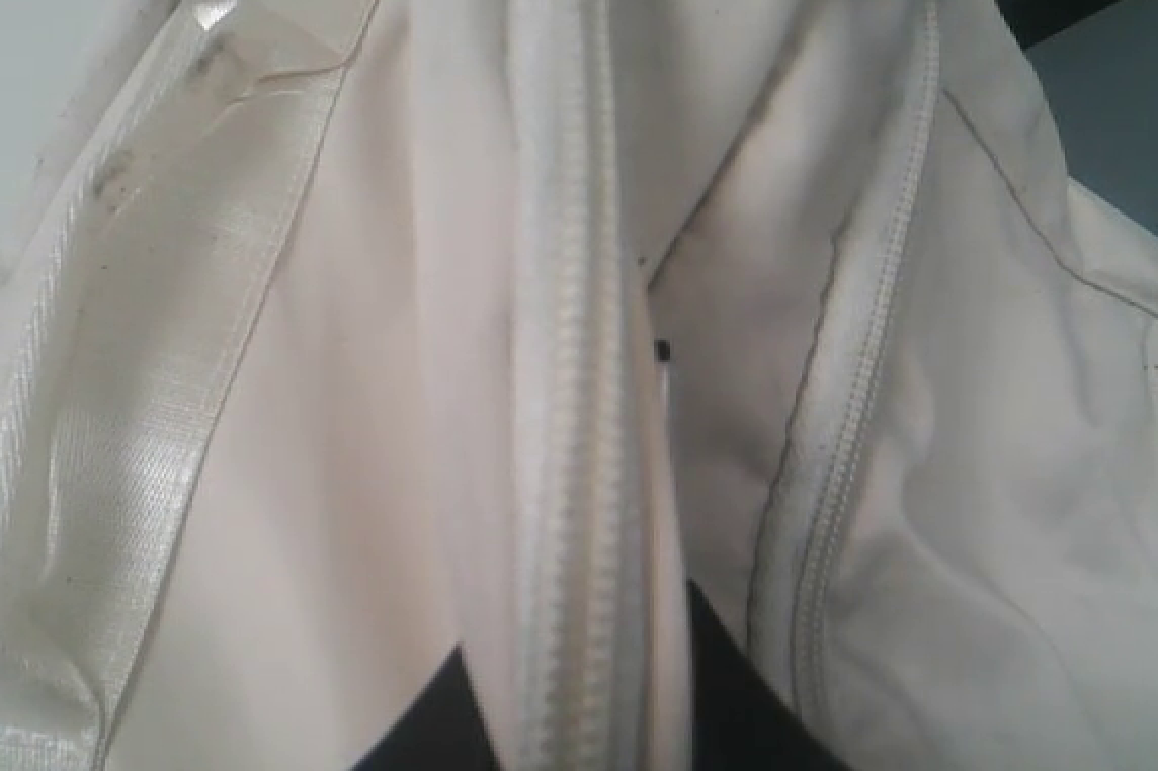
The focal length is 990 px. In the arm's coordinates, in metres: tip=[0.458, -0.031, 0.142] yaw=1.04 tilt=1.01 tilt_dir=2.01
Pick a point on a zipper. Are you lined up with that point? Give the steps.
Zipper: at (586, 454)
Going straight down, the gripper lands at: (269, 711)
Error right in the image ≈ -0.025 m, after correcting for the viewing angle (in raw pixels, the point is right of the landing spot)
Error up in the image ≈ 0.012 m
Image right, in the arm's axes = (cos(yaw), sin(yaw)) = (cos(1.04), sin(1.04)) = (0.506, 0.862)
Image up, in the arm's axes = (-sin(yaw), cos(yaw)) = (-0.862, 0.506)
Move = error right * image right + error up * image up = -0.025 * (0.506, 0.862) + 0.012 * (-0.862, 0.506) = (-0.023, -0.015) m
New position = tip + move = (0.458, -0.031) + (-0.023, -0.015) = (0.435, -0.046) m
Length of the move = sqrt((-0.023)^2 + (-0.015)^2) = 0.027 m
Lined up (within 0.02 m)? 0.027 >= 0.02, so no
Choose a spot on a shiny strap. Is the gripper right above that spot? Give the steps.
Shiny strap: at (116, 454)
Going straight down, the gripper lands at: (269, 711)
Error right in the image ≈ -0.028 m
Error up in the image ≈ 0.046 m
Image right, in the arm's axes = (cos(yaw), sin(yaw)) = (cos(1.04), sin(1.04)) = (0.506, 0.862)
Image up, in the arm's axes = (-sin(yaw), cos(yaw)) = (-0.862, 0.506)
Move = error right * image right + error up * image up = -0.028 * (0.506, 0.862) + 0.046 * (-0.862, 0.506) = (-0.054, -0.001) m
New position = tip + move = (0.458, -0.031) + (-0.054, -0.001) = (0.404, -0.032) m
Length of the move = sqrt((-0.054)^2 + (-0.001)^2) = 0.054 m
Lined up (within 0.02 m)? 0.054 >= 0.02, so no
